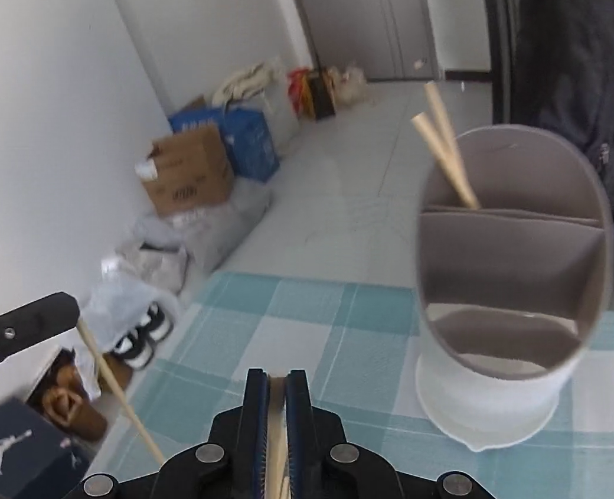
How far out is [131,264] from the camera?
1017 mm

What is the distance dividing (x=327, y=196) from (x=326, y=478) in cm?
123.4

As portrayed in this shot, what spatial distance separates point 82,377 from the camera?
73.0 cm

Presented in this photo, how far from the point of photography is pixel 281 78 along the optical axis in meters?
1.477

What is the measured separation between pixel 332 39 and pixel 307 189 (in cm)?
150.4

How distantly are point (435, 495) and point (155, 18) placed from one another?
158.1 centimetres

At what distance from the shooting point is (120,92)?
1.037 meters

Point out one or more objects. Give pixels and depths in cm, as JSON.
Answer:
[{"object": "white utensil holder", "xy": [515, 289], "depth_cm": 19.3}, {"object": "teal checked tablecloth", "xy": [397, 435], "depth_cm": 23.3}]

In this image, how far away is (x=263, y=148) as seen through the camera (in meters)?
1.408

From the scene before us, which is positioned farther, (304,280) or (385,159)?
(385,159)

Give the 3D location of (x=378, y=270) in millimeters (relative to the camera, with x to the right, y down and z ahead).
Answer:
(189, 53, 957)

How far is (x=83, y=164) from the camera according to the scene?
94.6 cm

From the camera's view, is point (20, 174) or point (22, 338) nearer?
point (22, 338)

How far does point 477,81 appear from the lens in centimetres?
200.0

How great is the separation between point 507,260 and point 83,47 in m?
1.246

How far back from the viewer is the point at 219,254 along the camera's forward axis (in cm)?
109.2

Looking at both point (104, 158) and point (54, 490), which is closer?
point (54, 490)

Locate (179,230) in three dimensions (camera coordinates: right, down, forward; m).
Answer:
(-0.399, -0.064, 1.095)
